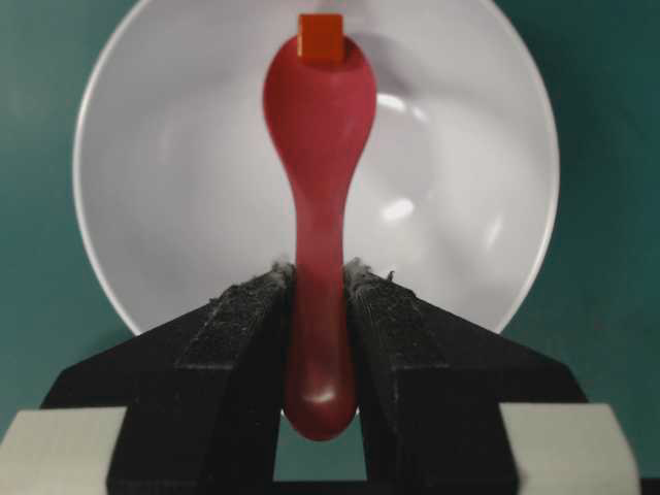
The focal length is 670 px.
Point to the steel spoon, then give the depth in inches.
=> Not in this picture
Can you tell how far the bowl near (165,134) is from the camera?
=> 9.5 inches
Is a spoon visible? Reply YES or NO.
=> YES
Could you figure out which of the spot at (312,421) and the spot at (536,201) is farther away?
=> The spot at (536,201)
